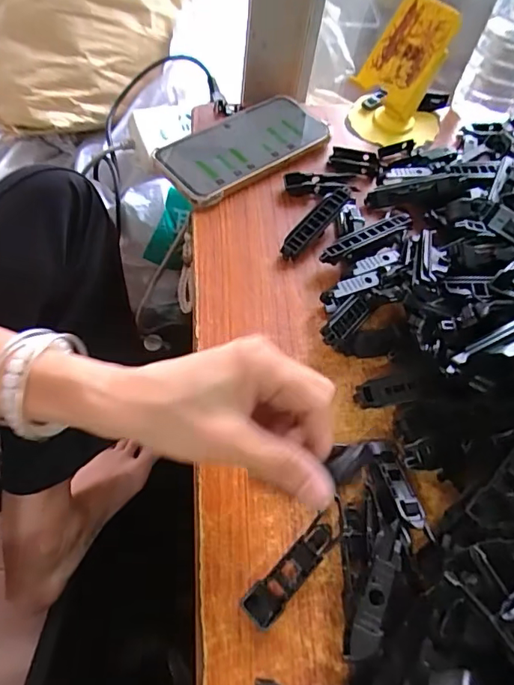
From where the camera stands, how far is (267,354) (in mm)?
247

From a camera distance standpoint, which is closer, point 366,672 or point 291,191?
point 366,672

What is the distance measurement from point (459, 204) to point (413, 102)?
0.537 ft

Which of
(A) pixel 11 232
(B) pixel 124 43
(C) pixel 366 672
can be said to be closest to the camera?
(C) pixel 366 672

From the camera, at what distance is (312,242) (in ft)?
1.37

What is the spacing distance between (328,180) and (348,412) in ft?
0.71

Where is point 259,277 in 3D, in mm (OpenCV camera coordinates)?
(2, -52, 400)

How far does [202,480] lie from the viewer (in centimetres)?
30.9

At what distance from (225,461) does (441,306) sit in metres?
0.17

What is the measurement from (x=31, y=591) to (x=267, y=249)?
0.38 m

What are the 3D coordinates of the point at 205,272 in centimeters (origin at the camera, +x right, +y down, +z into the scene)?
(-4.1, -5.6, 39.5)

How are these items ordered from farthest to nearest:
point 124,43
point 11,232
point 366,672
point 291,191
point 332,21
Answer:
point 332,21 > point 124,43 > point 291,191 > point 11,232 > point 366,672

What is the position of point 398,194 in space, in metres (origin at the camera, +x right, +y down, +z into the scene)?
(0.125, -0.132, 0.446)

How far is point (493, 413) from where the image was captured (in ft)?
1.00

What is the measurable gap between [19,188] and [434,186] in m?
0.35

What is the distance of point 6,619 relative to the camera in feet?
2.53

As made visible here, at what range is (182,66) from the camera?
2.009 ft

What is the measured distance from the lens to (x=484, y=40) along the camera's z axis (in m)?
0.50

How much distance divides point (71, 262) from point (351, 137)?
0.30 meters

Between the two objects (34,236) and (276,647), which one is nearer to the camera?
(276,647)

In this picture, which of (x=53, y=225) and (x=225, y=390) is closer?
(x=225, y=390)

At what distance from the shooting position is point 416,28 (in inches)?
17.45

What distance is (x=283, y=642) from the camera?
0.905 feet
